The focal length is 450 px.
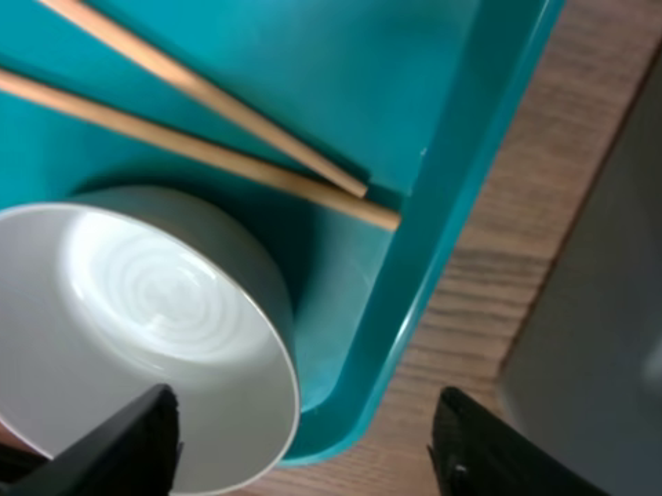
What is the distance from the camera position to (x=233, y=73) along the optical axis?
0.444ft

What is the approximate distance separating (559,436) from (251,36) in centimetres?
14.8

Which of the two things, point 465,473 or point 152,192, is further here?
point 152,192

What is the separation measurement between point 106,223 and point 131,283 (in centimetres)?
2.7

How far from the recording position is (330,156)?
14.4 cm

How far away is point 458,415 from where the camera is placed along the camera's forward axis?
8.2cm

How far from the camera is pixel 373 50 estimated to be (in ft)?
0.420

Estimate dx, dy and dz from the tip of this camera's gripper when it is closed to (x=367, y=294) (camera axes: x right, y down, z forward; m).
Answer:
(0.019, -0.017, 0.073)

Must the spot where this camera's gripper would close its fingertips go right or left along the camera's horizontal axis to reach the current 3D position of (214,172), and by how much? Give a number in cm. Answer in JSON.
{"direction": "left", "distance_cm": 3.4}

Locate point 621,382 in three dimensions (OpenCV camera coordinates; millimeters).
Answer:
(72, 33, 115)

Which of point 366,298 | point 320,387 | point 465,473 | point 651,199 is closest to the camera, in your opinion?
point 465,473

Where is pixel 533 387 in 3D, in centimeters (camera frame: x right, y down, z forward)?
(6.7, 4.6, 15.2)

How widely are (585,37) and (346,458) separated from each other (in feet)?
0.627

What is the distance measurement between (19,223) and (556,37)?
162 millimetres

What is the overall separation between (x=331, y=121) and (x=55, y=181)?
10.5 centimetres

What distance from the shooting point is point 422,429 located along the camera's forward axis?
19.9cm

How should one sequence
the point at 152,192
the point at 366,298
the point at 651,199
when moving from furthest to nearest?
the point at 366,298, the point at 152,192, the point at 651,199

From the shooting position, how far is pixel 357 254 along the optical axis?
6.29 inches

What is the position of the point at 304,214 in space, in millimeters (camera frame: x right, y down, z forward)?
(-10, -12, 155)

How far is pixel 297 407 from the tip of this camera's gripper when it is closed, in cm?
3.6

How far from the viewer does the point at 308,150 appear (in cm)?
14.3

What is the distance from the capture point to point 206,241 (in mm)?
122

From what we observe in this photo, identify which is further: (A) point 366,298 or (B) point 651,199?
(A) point 366,298

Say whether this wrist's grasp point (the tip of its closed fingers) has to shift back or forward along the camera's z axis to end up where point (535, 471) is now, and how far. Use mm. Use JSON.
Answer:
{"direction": "back", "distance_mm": 33}

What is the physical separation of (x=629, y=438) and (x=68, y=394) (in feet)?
0.614

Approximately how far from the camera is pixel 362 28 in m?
0.126

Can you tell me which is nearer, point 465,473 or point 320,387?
point 465,473
